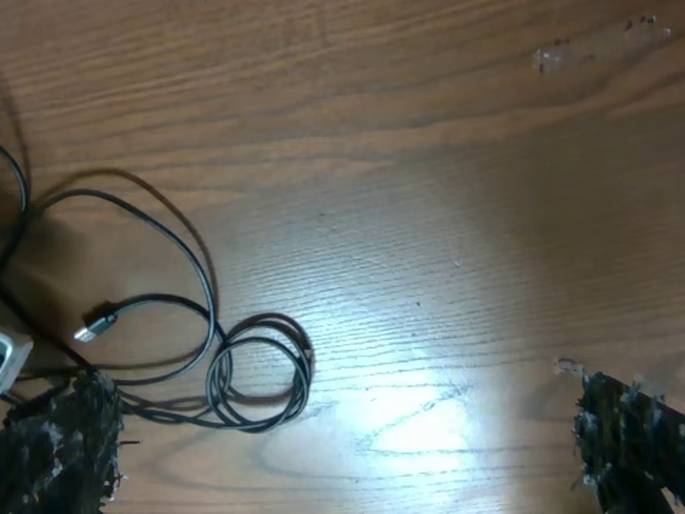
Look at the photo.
Input: What's the horizontal offset of the coil @ column 259, row 374 from the tool tip in this view?
Output: left by 0.065 m
Input: how far ahead of the gripper tips is the coil @ column 259, row 374 along its axis
Output: approx. 0.229 m
